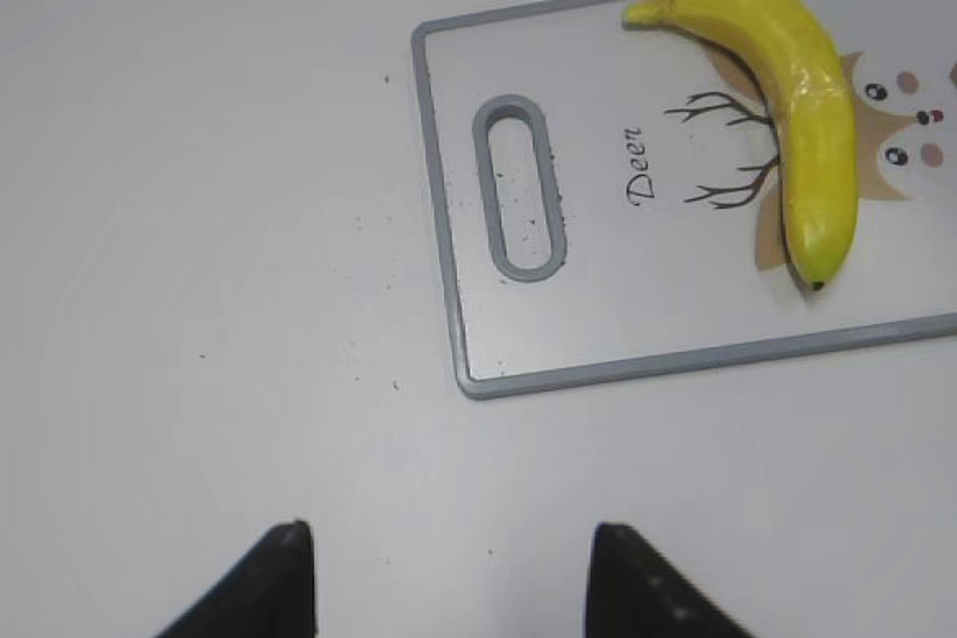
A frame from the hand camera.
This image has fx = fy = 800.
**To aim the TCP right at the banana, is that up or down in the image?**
up

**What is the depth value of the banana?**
41.3 centimetres

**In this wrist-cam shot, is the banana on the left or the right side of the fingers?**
right

